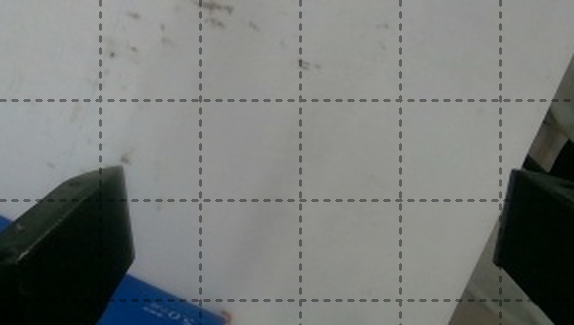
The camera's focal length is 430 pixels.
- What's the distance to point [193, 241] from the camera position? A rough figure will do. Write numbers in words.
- Twelve inches
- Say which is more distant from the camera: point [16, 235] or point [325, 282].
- Point [325, 282]
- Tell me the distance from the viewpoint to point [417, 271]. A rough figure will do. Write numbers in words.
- Twelve inches
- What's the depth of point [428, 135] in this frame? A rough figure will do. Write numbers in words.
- Twelve inches
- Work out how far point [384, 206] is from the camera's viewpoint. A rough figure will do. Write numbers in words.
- Twelve inches
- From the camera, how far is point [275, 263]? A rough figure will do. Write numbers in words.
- Twelve inches
